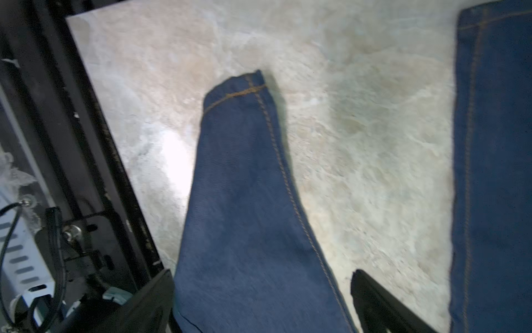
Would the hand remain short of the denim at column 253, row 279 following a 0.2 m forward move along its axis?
No
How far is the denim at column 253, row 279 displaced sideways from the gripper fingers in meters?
Left: 0.007 m
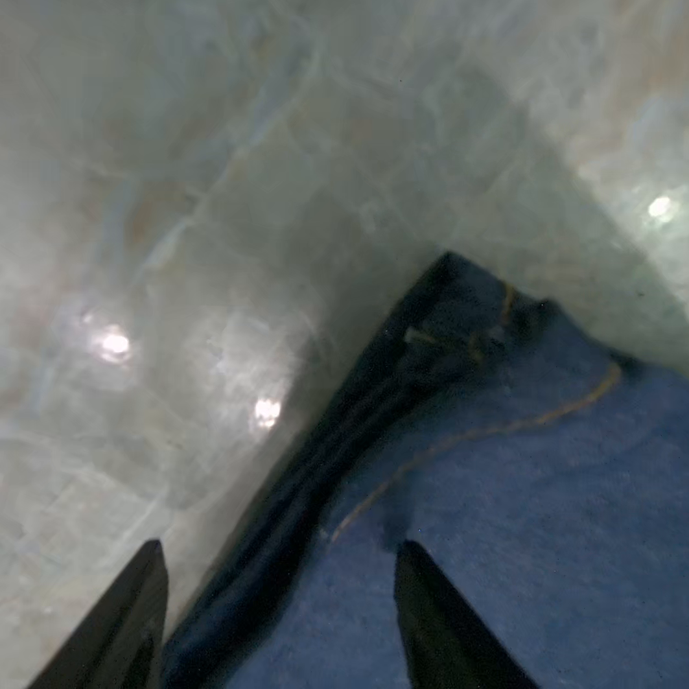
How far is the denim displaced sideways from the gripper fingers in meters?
Right: 0.102 m
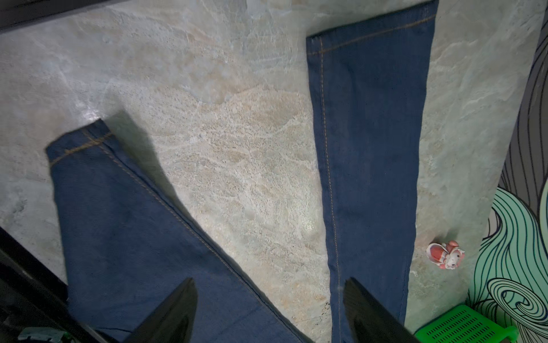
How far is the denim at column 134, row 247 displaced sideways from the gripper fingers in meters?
Left: 0.150 m
